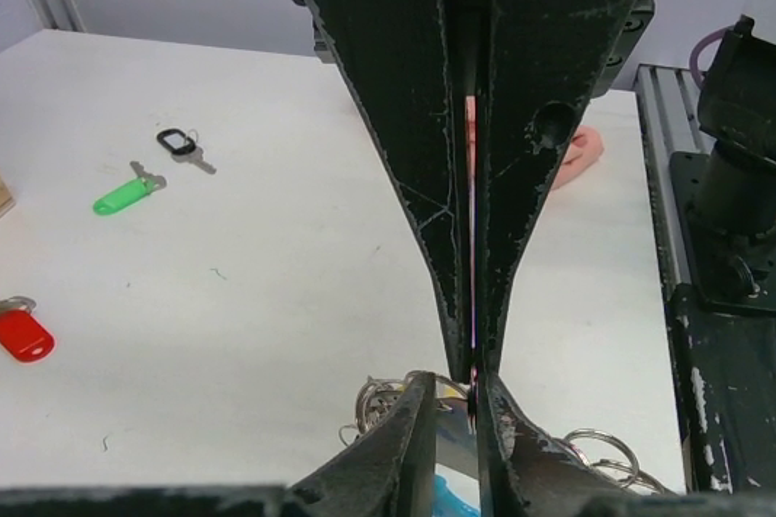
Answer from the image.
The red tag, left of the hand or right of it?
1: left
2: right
1
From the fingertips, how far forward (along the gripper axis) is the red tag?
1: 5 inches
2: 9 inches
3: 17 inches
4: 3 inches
1
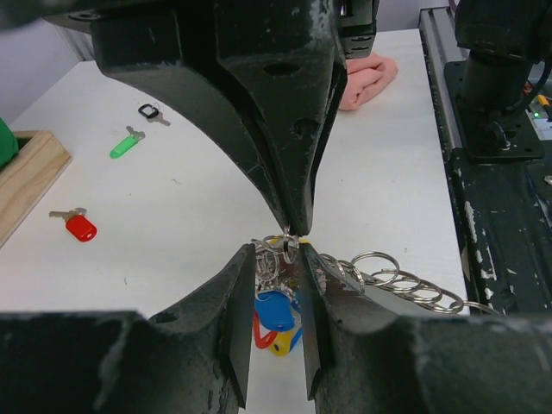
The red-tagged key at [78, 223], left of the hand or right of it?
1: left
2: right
1
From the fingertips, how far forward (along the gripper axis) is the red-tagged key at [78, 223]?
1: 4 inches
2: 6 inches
2
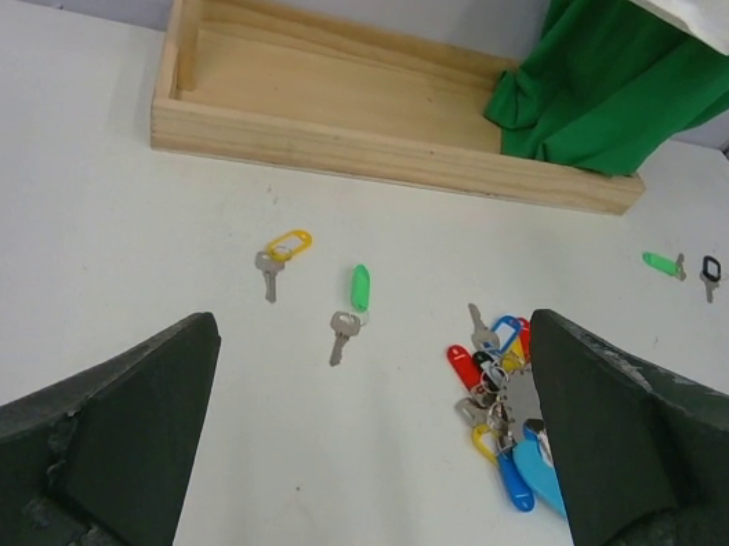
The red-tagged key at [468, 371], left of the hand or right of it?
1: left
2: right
2
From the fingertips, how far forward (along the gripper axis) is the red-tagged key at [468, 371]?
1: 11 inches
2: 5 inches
2
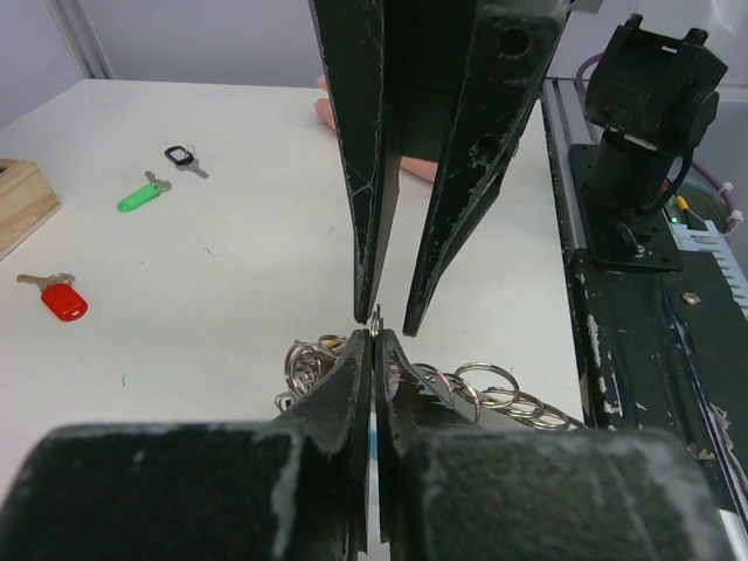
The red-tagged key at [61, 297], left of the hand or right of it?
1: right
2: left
2
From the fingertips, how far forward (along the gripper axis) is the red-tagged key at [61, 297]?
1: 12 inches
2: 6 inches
2
